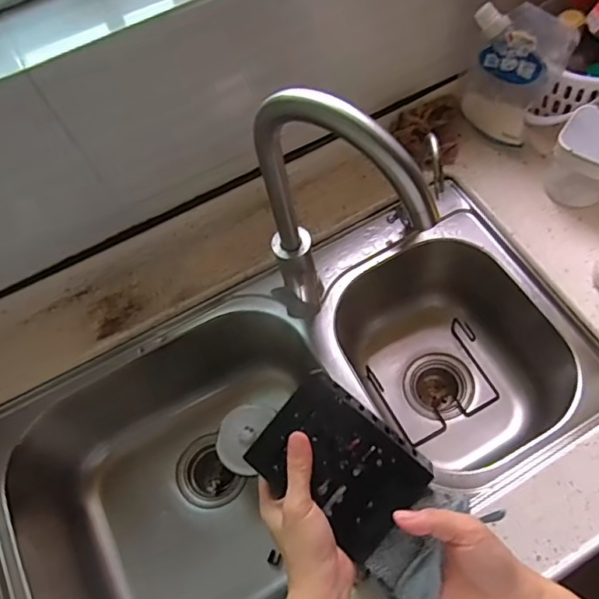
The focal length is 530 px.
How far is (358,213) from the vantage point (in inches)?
29.11

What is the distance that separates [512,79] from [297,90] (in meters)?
0.421

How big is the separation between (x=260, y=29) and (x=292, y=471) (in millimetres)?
922

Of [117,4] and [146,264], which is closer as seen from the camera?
[117,4]

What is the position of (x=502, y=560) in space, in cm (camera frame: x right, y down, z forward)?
(14.5, 18.6, 36.3)

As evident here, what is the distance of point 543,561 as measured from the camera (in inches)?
20.37

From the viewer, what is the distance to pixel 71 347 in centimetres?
69.2

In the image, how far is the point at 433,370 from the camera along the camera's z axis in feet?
2.752

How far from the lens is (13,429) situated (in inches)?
27.13

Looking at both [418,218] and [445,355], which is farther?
[445,355]

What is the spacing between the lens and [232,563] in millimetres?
790

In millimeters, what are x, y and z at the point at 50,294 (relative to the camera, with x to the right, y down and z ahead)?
(-326, -6, 722)

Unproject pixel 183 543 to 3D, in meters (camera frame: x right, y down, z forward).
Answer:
(-0.174, 0.370, 0.809)

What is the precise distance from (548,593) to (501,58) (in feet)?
1.978

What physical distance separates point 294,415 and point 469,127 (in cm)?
54.7

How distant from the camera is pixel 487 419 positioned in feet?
2.504

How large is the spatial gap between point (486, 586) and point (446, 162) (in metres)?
0.575

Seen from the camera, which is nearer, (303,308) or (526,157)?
(303,308)

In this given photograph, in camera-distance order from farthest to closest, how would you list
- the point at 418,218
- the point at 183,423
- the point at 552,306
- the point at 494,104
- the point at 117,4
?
the point at 183,423, the point at 494,104, the point at 552,306, the point at 117,4, the point at 418,218

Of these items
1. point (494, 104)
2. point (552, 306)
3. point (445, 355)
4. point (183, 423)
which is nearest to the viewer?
point (552, 306)

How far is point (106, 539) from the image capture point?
74.9cm

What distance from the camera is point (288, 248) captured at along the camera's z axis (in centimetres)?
61.5

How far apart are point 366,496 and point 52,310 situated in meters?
0.501
